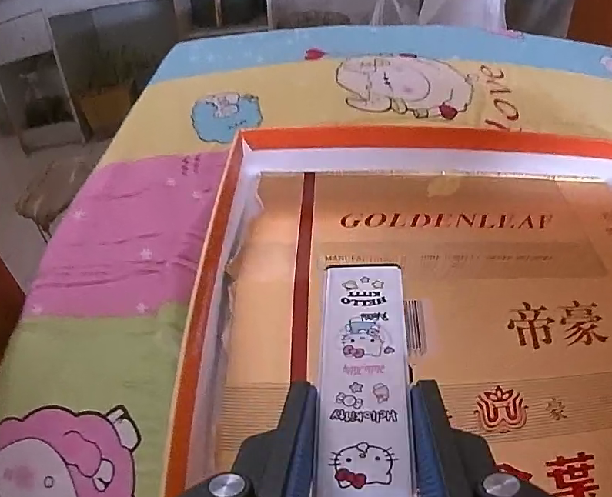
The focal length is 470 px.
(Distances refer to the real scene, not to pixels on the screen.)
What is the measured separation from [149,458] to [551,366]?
0.166m

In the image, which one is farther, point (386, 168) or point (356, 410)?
point (386, 168)

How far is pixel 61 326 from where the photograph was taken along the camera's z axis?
205mm

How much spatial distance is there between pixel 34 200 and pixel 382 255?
1227mm

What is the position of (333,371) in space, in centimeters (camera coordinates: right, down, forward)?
(0.7, 3.2, 12.2)

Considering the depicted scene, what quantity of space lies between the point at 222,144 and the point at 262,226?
93 millimetres

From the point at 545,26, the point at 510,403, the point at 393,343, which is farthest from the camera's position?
the point at 545,26

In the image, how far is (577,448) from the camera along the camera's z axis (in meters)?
0.148

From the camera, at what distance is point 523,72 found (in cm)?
37.4

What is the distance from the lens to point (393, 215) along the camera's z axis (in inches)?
9.48

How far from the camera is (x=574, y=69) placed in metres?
0.388

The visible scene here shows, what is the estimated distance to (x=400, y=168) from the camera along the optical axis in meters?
0.261

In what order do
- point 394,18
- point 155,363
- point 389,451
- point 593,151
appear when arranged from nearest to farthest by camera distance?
point 389,451 → point 155,363 → point 593,151 → point 394,18

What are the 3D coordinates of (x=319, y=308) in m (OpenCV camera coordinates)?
(0.005, 0.026, 0.202)

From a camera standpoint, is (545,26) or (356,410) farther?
(545,26)

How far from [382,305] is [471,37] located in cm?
40.8

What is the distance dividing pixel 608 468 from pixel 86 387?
21.7 cm

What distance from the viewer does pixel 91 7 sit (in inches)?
54.33

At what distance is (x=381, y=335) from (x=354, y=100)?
0.248 meters

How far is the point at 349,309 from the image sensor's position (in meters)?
0.137

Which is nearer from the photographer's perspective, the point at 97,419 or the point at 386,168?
the point at 97,419

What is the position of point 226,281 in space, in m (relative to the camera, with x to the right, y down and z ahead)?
(-0.036, 0.015, 0.210)

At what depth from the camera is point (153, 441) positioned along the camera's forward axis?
0.548ft
